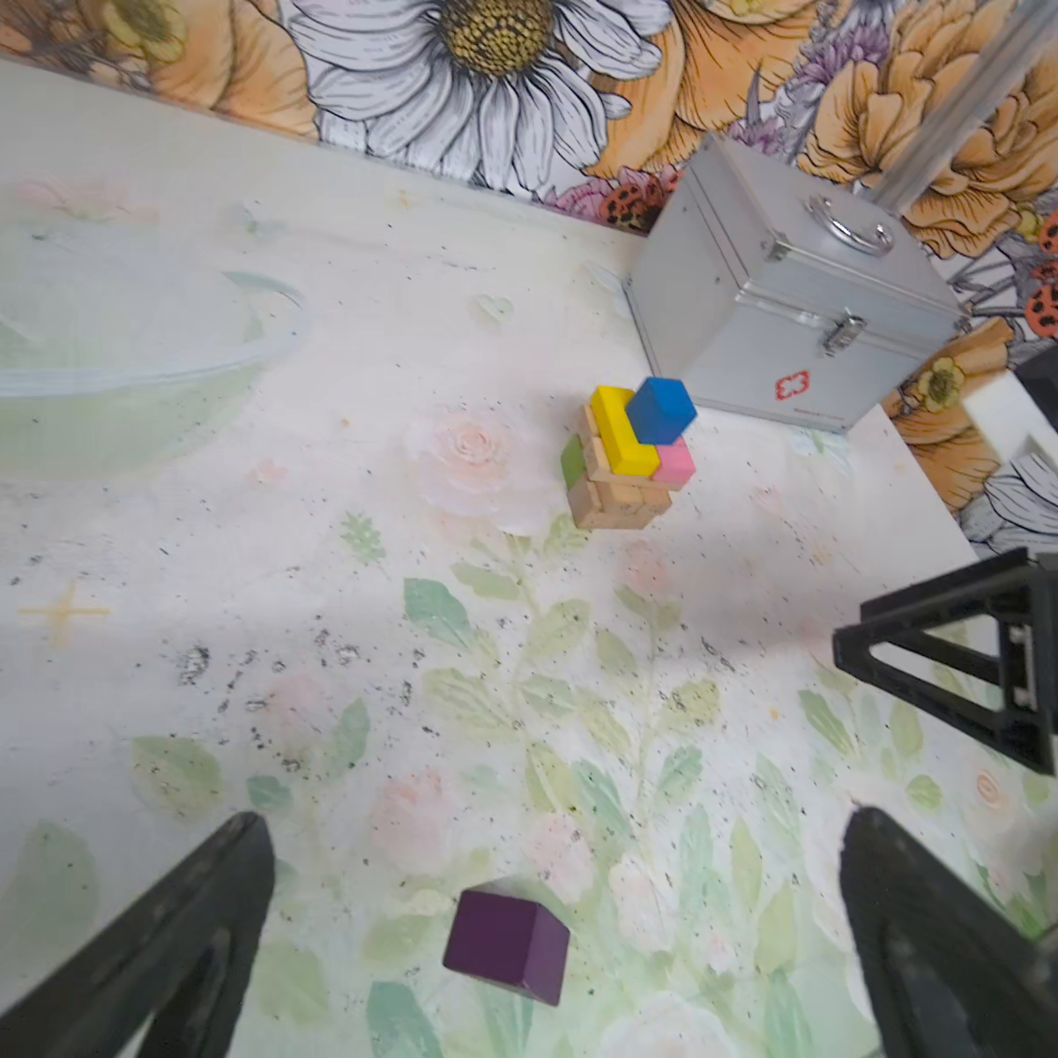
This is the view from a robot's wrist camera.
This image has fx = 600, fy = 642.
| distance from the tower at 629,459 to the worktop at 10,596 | 32.0 cm |
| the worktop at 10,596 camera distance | 26.8 cm |
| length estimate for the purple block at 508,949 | 5.5 cm |
